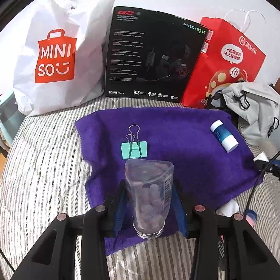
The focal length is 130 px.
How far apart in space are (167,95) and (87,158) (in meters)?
0.266

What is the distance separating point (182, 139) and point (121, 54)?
0.225 meters

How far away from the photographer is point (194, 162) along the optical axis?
0.750ft

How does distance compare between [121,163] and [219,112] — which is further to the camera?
[219,112]

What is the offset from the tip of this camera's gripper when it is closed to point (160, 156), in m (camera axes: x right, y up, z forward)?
(0.026, 0.015, 0.098)

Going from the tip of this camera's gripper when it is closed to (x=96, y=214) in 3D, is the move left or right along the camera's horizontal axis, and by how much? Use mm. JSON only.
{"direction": "left", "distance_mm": 36}

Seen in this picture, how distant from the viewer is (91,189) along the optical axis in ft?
0.473

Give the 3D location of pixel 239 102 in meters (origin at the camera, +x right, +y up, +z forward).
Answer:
(0.248, 0.100, 0.254)

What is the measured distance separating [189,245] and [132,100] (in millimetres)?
334

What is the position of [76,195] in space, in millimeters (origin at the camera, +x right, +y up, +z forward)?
(-96, -81, 168)

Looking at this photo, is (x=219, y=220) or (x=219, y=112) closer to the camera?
(x=219, y=220)

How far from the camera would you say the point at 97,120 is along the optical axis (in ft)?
0.716

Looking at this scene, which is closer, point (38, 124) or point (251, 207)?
point (251, 207)

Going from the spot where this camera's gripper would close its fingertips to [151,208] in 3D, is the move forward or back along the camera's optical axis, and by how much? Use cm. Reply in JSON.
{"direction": "back", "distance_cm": 4.0}

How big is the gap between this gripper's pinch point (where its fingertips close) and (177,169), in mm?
102

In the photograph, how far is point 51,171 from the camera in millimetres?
183

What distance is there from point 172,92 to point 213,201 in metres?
0.279

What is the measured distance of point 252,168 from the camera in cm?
22.1

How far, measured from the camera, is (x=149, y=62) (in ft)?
0.863

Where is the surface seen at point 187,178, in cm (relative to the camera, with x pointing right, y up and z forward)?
(7.9, -6.4, 20.6)

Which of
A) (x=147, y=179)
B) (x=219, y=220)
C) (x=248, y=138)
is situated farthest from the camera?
(x=248, y=138)

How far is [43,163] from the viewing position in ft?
0.616

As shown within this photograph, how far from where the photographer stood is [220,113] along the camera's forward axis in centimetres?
30.4

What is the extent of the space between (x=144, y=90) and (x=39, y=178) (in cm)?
30.3

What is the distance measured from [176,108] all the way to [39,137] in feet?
0.997

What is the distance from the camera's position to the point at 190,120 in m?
0.291

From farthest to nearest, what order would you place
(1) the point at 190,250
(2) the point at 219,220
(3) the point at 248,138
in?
(3) the point at 248,138, (1) the point at 190,250, (2) the point at 219,220
